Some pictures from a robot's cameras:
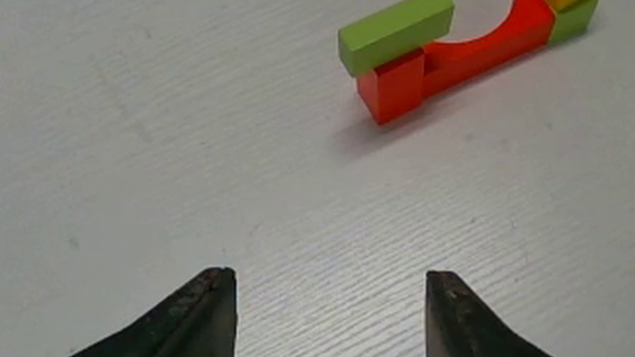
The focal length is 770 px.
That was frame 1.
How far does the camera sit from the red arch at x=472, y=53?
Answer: roughly 14.8 inches
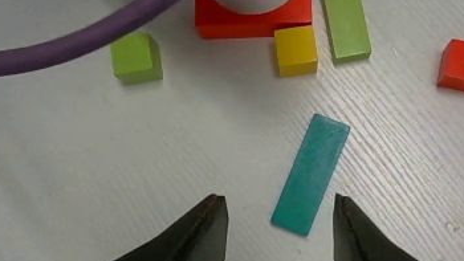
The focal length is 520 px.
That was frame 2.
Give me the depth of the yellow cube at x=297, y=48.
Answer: roughly 12.9 inches
